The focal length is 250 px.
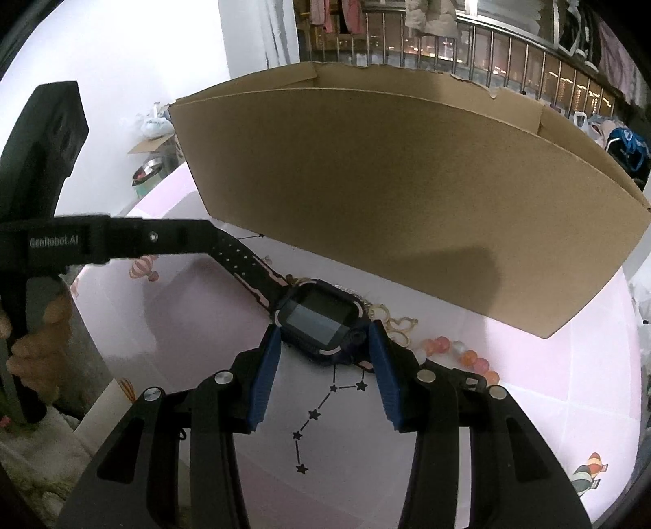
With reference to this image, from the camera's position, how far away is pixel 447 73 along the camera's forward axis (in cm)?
18.7

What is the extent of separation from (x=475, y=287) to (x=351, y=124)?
4.18 inches

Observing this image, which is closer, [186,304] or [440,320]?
[440,320]

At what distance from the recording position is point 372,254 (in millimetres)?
148

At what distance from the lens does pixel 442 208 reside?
0.099 m

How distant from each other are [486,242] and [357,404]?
101 mm

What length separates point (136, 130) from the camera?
97.5 centimetres

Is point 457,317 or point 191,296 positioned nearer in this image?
point 457,317

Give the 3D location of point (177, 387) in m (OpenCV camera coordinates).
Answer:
(-0.088, 0.072, 0.121)

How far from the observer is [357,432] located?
0.340 ft

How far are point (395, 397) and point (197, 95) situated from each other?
237mm

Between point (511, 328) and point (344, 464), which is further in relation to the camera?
point (511, 328)

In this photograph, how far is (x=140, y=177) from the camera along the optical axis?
90.1 centimetres

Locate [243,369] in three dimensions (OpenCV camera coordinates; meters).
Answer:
(-0.029, 0.036, 0.083)

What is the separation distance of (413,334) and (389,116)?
113 millimetres

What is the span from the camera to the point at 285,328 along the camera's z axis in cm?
13.0

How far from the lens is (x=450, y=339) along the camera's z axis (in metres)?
0.129

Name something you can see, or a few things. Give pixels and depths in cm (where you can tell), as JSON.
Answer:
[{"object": "pink bench", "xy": [529, 391]}, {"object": "gold ornament", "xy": [397, 326], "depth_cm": 13.9}, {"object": "printed star constellation", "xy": [314, 414], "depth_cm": 11.1}, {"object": "watch", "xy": [320, 320], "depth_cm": 13.0}, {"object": "metal railing", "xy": [509, 45]}]
